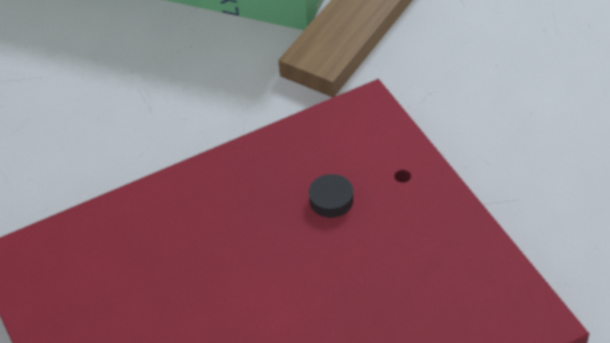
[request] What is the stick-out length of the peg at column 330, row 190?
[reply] 6 millimeters
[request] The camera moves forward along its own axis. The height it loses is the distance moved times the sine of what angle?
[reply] 49°
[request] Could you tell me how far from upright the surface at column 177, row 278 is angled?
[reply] 90°
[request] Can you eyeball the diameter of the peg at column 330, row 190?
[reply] 19 millimeters
